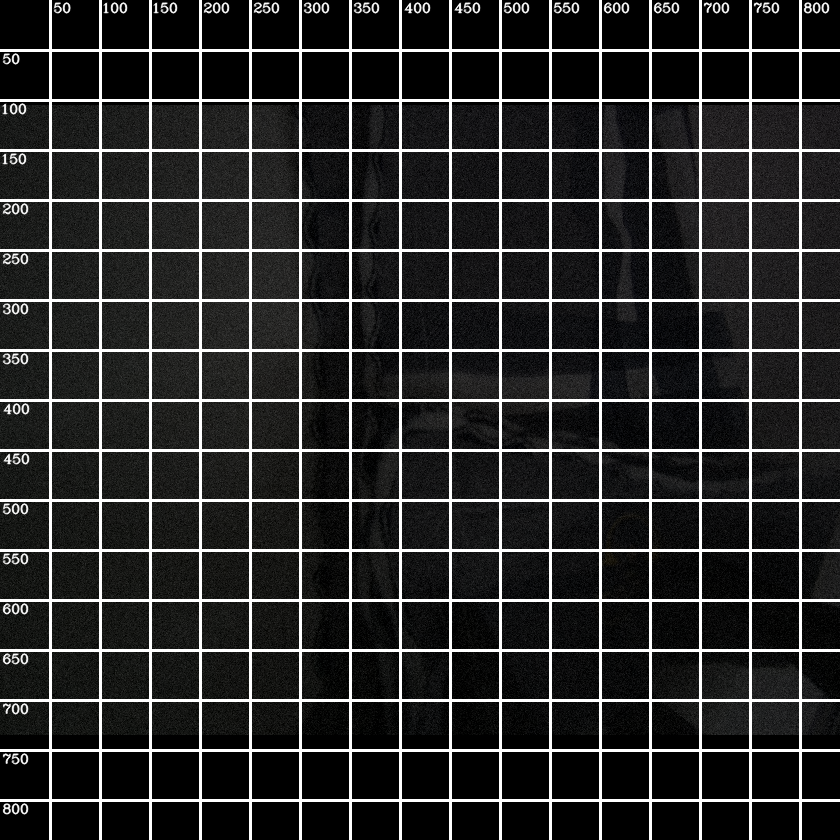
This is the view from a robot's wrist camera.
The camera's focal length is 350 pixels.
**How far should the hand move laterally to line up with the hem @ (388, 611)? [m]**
0.008m to the left.

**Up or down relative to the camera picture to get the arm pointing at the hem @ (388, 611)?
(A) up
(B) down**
A

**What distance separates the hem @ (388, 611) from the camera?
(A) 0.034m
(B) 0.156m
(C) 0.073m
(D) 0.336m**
C

